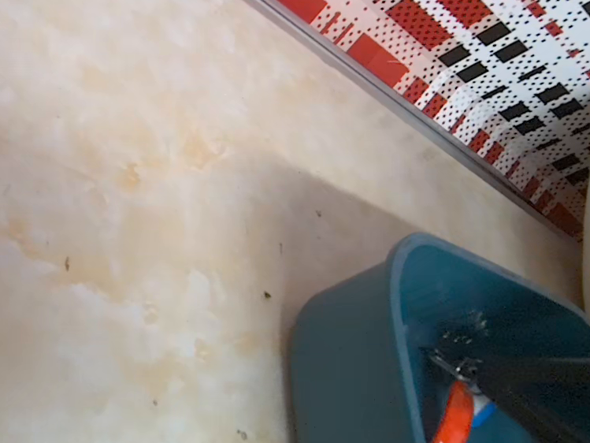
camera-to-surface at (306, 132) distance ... 0.358 m
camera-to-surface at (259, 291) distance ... 0.270 m
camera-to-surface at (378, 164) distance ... 0.417 m
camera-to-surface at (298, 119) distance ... 0.357 m
